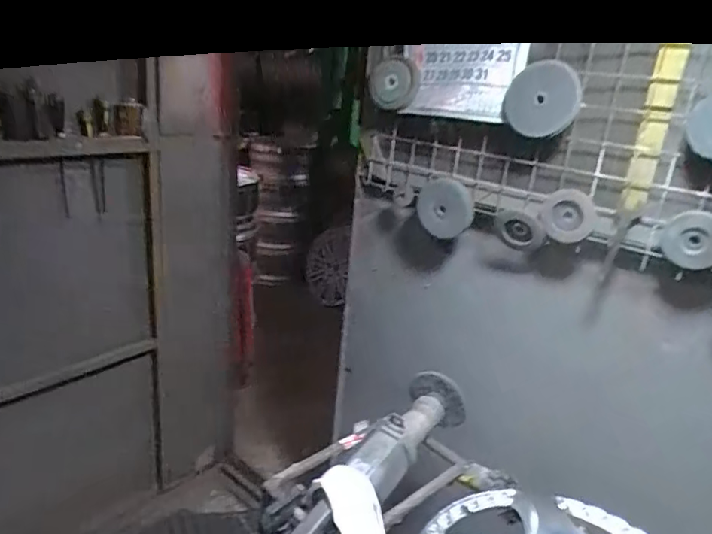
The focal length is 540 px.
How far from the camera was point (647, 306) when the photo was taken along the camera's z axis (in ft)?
3.07

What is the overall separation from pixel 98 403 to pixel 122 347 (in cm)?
22.4

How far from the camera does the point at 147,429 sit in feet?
5.46

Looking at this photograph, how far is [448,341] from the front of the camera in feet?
4.44

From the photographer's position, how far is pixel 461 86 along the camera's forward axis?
1.01 m

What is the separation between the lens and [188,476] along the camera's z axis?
67.42 inches

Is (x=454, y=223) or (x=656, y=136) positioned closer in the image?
(x=656, y=136)

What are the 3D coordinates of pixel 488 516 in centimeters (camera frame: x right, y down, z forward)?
(22.1, 41.7, 89.9)

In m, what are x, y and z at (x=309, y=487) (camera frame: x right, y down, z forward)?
(-0.072, 0.343, 0.835)

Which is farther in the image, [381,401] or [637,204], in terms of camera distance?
[381,401]

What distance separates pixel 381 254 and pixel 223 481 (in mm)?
965

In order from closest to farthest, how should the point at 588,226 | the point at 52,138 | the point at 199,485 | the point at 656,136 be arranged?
the point at 656,136 < the point at 588,226 < the point at 52,138 < the point at 199,485

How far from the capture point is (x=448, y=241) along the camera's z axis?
1157mm

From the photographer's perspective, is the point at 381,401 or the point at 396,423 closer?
the point at 396,423

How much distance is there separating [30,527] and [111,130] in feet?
3.61

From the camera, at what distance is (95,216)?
1275mm

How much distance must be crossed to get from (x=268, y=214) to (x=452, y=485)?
2.20m

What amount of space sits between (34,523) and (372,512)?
3.869 ft

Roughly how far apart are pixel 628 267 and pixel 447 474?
473 millimetres

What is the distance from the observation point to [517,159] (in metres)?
0.98

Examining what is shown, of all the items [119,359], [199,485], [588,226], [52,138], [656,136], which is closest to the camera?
[656,136]

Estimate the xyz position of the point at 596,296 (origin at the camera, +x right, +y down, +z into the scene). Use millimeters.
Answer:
(449, 56, 1004)

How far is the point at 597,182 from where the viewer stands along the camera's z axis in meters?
0.91
